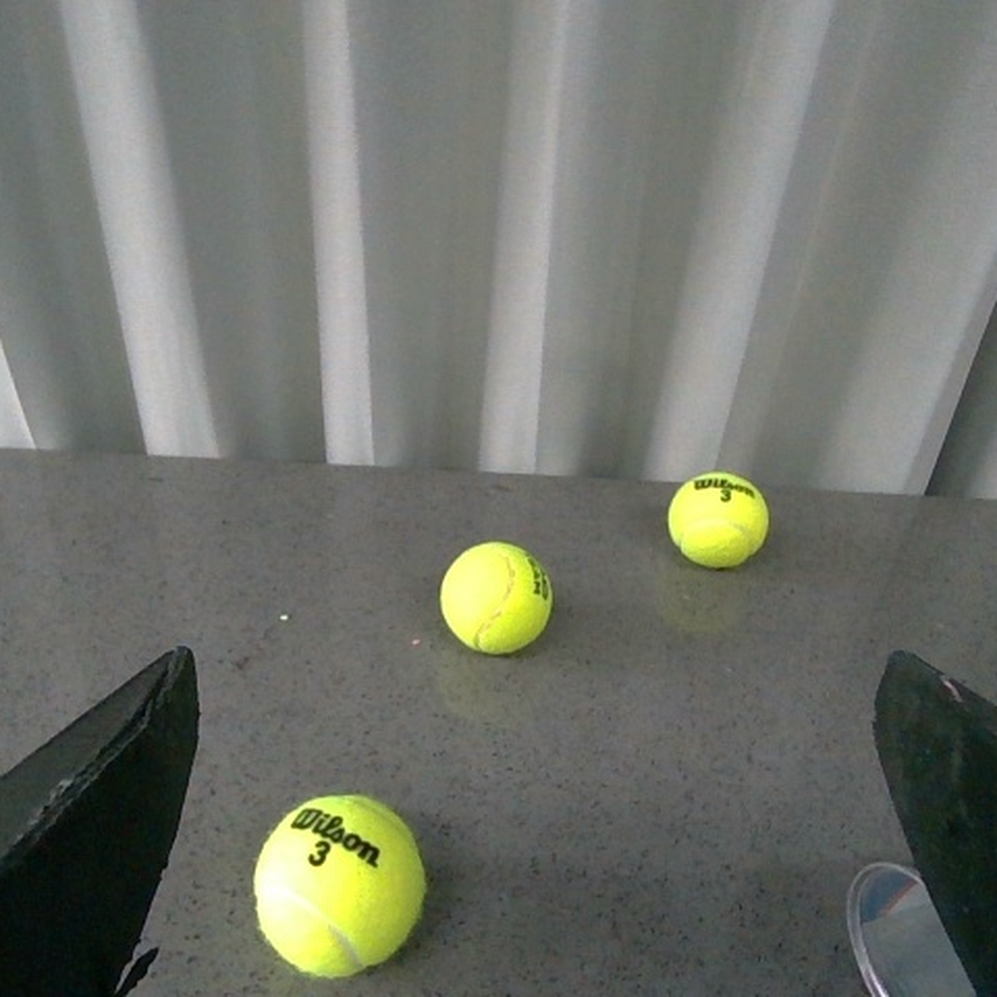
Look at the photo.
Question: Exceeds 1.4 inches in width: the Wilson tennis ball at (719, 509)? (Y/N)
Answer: Y

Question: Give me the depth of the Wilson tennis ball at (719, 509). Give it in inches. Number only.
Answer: 22.6

